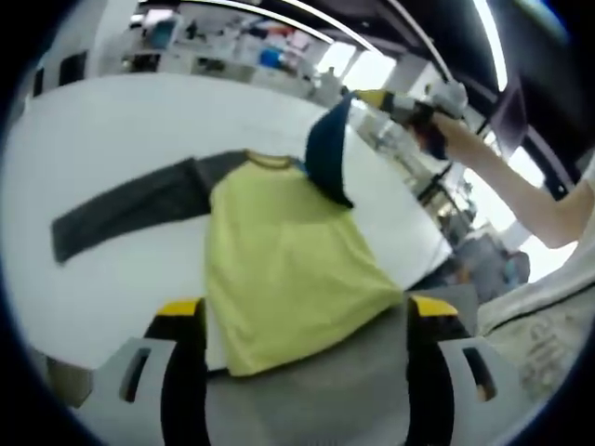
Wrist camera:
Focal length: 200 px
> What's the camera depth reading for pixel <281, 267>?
29.0 cm
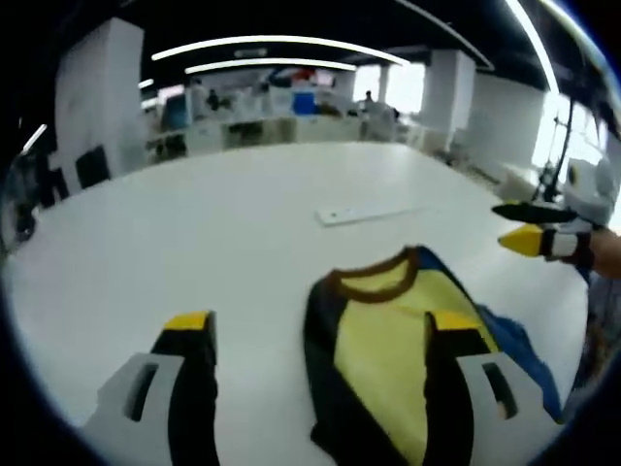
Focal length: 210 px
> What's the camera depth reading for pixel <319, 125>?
205.2 cm
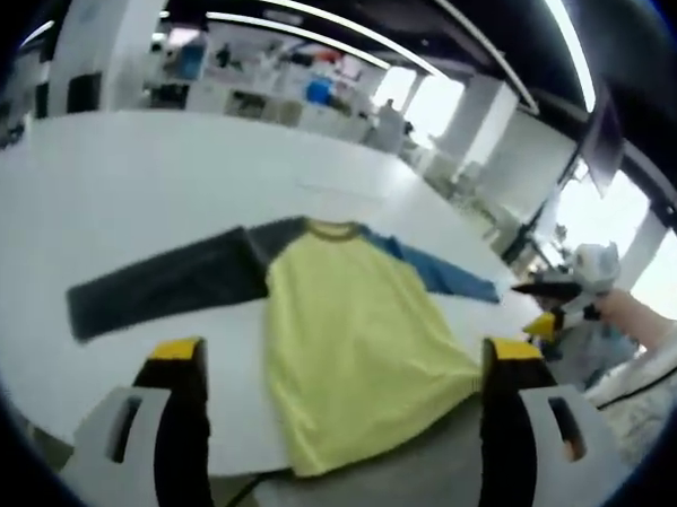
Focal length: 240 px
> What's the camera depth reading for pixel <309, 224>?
48.5 cm
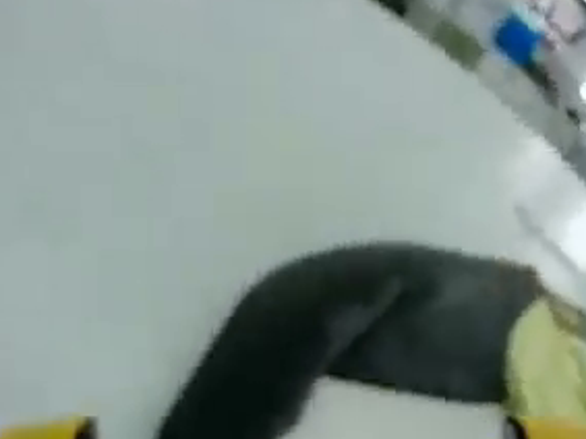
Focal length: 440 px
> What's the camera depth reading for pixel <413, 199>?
41.1 cm
